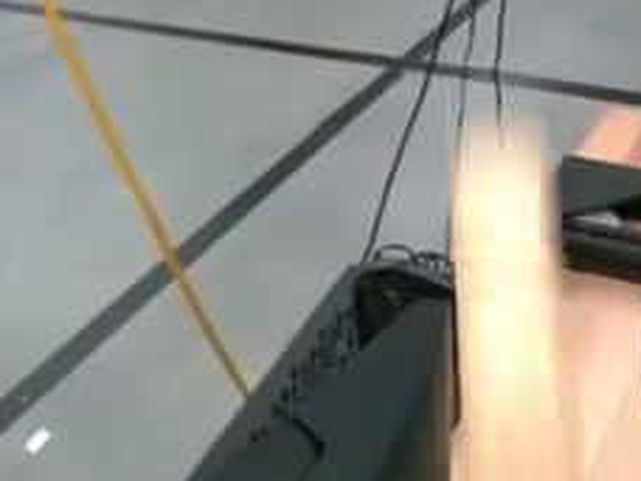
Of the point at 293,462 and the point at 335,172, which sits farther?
the point at 335,172

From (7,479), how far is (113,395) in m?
0.218

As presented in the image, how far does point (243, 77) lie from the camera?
9.239 ft

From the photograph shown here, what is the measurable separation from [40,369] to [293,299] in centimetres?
49.1

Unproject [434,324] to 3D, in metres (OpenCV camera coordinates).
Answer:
(0.012, 0.009, 0.097)

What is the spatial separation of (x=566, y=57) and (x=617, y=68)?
170 mm

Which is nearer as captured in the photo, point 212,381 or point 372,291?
point 372,291

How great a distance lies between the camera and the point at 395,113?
2449 mm

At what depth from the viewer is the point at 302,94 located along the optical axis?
266.0cm

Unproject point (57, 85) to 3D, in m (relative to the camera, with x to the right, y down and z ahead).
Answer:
(-0.805, -0.488, 2.958)

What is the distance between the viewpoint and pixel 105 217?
2272 millimetres

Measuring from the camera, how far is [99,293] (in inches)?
79.26

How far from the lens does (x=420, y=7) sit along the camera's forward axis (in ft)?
10.009

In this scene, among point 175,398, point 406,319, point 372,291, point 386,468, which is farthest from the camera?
point 175,398

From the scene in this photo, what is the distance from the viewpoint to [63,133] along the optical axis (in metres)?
2.688

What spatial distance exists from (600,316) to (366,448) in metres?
0.398

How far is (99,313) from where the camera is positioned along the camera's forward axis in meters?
1.957
